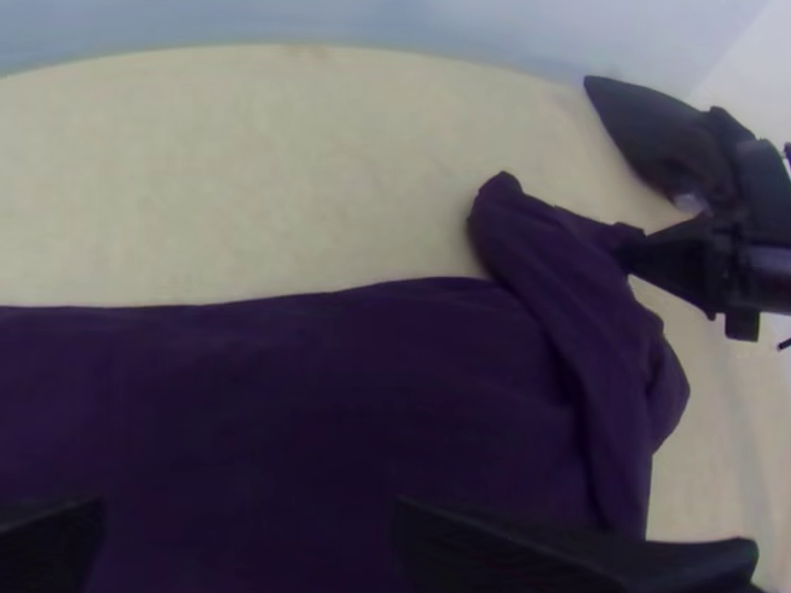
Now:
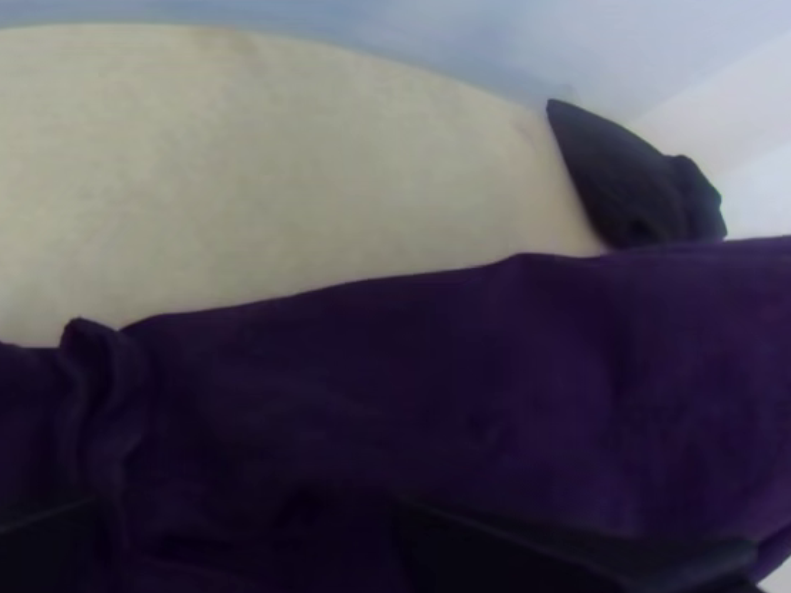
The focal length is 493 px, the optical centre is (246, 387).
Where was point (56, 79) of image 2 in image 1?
[199, 80]
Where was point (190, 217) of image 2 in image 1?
[298, 154]
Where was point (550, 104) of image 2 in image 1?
[587, 79]
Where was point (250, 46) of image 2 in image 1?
[328, 55]
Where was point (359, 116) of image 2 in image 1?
[414, 94]
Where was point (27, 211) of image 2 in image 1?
[192, 150]
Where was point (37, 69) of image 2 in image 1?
[185, 75]
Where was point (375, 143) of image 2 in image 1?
[428, 111]
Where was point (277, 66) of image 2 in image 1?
[349, 66]
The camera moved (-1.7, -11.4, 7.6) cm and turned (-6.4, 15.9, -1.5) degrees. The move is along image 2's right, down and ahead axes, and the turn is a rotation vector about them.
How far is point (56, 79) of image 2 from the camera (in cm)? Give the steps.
Same point in image 1: (199, 80)
Lens distortion: too large to triangulate
Estimated depth: about 19.2 cm
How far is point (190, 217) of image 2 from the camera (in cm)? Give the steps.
Same point in image 1: (298, 154)
Lens distortion: too large to triangulate
Estimated depth: about 20.6 cm
